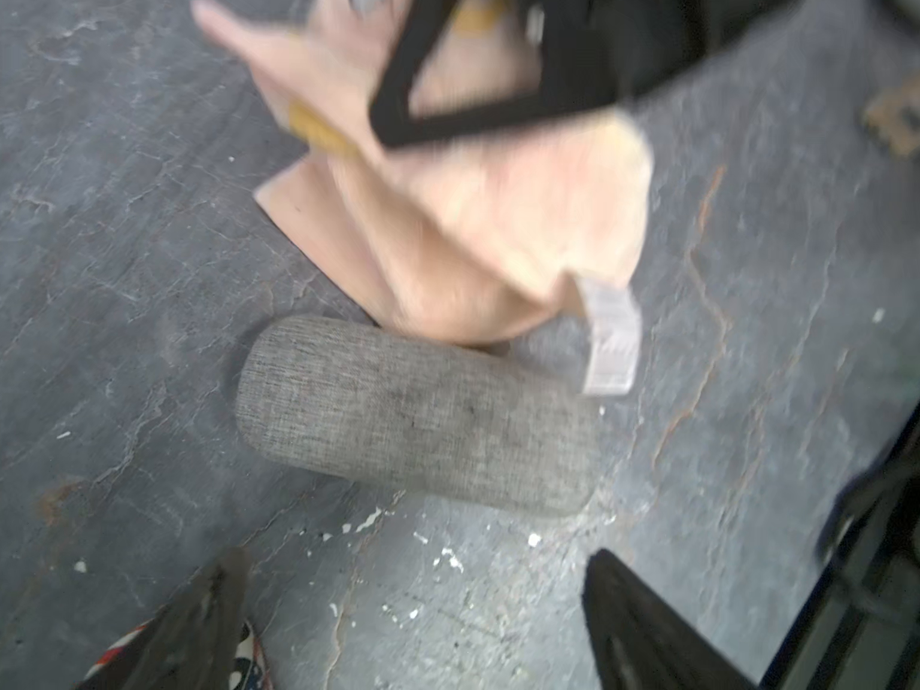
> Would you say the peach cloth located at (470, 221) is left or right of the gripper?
right
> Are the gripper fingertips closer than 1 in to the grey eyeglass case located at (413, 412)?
no
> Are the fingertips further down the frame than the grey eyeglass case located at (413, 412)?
yes
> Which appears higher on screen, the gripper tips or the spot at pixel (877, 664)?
the gripper tips
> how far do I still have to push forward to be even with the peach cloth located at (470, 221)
~7 cm
